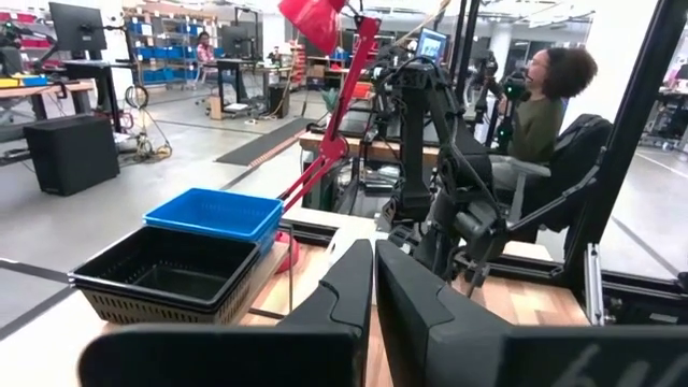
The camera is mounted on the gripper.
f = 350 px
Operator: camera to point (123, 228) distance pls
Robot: Approx. 2470 mm
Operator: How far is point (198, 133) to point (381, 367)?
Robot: Approx. 4819 mm
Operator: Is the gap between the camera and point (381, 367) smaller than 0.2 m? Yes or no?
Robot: No
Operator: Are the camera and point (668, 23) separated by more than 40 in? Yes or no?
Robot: No
